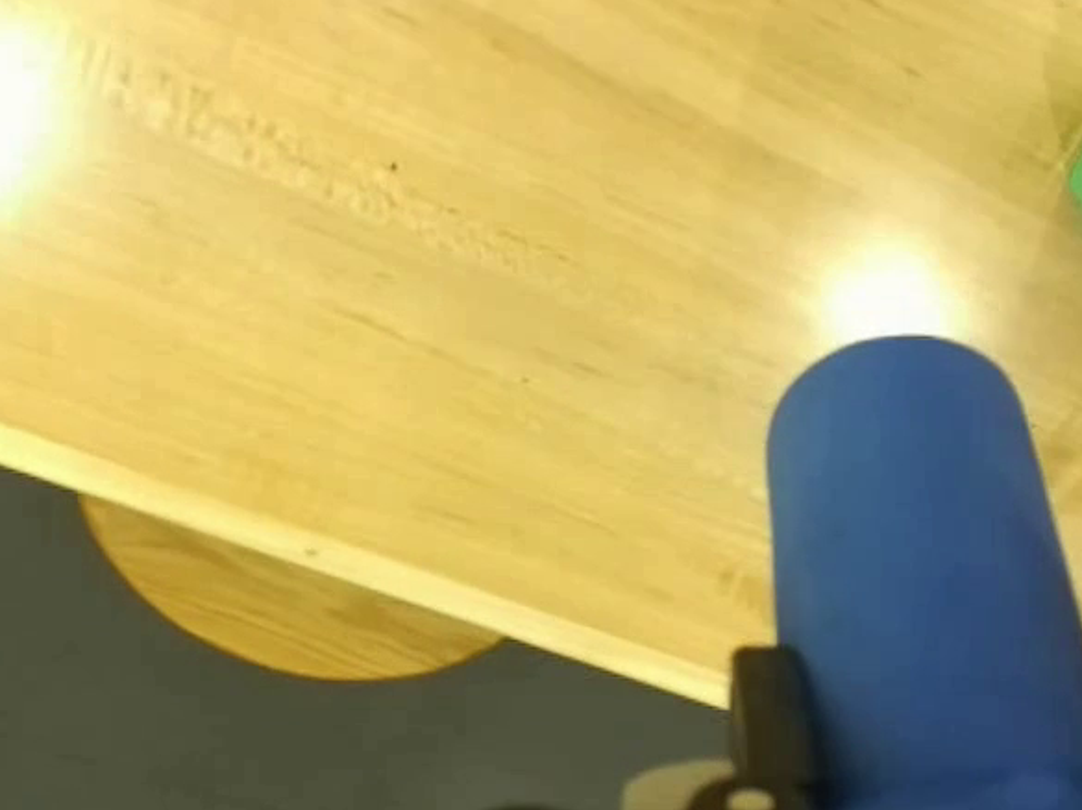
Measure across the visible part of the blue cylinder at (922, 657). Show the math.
Real span ≈ 3.6 cm
Edge pixels: (807, 690), (1080, 614)
Span in pixels = √((1080 − 807)² + (690 − 614)²) = 283 px
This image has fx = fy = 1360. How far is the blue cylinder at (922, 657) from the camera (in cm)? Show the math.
Distance from the camera = focal length × real span ÷ span in pixels = 1360 × 3.6 ÷ 283 = 17.3 cm
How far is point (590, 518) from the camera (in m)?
0.52
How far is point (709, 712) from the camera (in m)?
1.86
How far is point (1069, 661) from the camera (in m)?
0.16
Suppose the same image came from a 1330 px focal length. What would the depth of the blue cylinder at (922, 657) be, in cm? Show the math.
Distance from the camera = focal length × real span ÷ span in pixels = 1330 × 3.6 ÷ 283 = 16.9 cm
